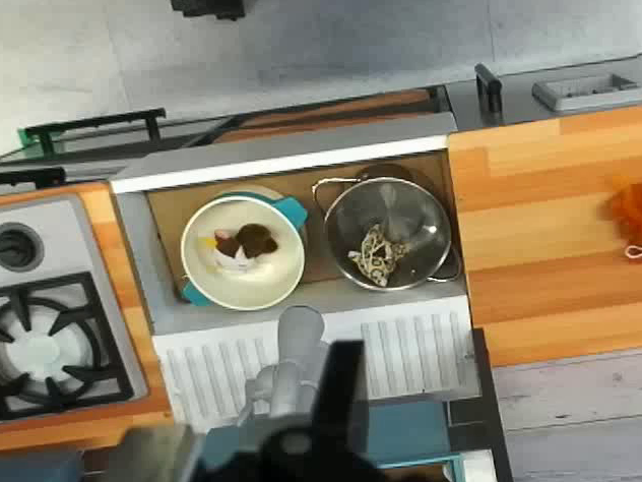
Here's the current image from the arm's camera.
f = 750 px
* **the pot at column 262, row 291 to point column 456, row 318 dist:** 21.1 cm
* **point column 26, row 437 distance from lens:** 83.9 cm
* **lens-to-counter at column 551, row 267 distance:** 69.5 cm
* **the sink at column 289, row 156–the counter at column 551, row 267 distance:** 27.6 cm
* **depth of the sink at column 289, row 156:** 74.3 cm
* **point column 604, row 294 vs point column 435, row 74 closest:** Point column 604, row 294
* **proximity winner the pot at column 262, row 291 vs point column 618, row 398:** Point column 618, row 398
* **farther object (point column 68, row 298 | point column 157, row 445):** Point column 68, row 298
